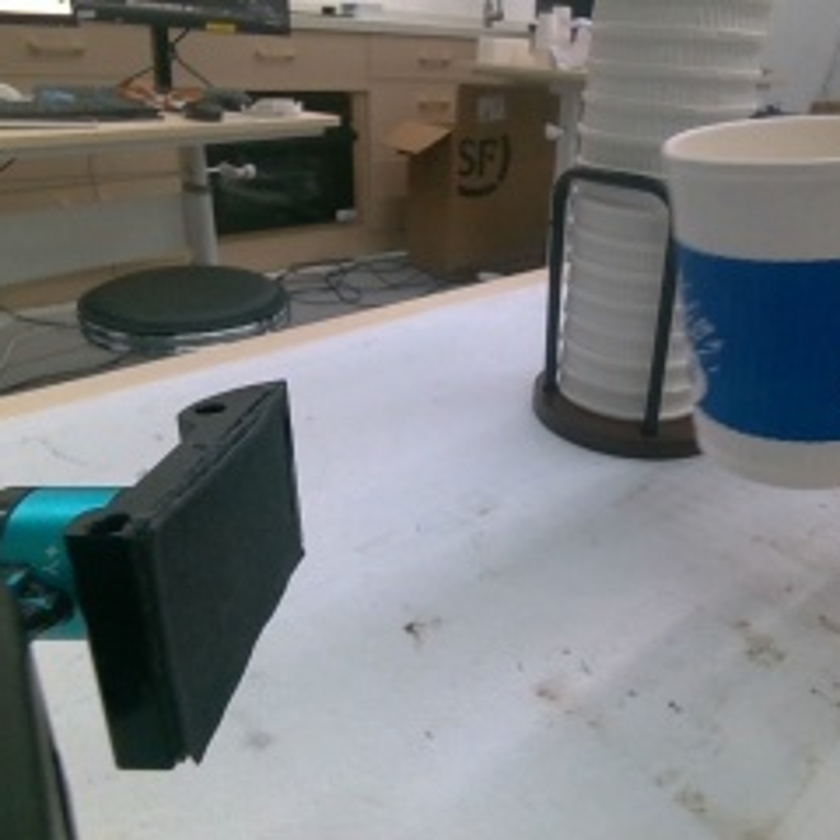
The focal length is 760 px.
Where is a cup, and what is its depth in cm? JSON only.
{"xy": [824, 201], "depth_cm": 17.3}
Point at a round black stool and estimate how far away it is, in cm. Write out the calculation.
Position in the image: (166, 309)
Edge pixels: (78, 309), (288, 309)
Apparent span = 288 - 78 = 210 px
Actual span ≈ 30.3 cm
Depth = focal length · actual span / apparent span = 760 · 30.3 / 210 = 109.7 cm
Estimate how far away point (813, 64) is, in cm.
405.2
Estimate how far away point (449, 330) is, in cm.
51.0
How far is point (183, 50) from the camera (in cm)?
229.8
